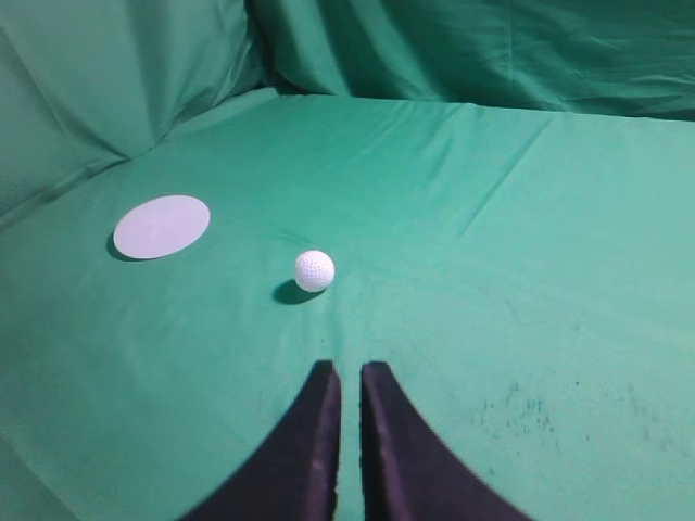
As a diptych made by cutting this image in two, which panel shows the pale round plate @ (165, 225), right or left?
left

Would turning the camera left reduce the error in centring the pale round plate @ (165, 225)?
yes

